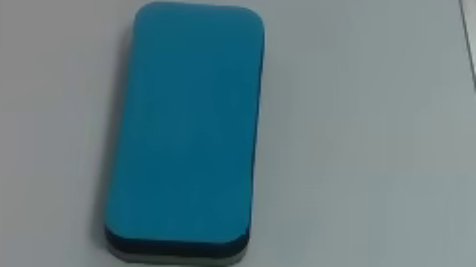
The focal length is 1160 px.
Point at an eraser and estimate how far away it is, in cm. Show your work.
Pixel: (185, 134)
Endpoints: (114, 128), (256, 140)
Apparent size = sqrt((256 - 114)^2 + (140 - 128)^2) = 143 px
Actual size: about 5.4 cm
Depth = focal length * actual size / apparent size = 1160 * 5.4 / 143 = 43.8 cm
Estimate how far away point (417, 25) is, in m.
0.525
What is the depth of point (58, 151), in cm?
45.3
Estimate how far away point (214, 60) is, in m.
0.464
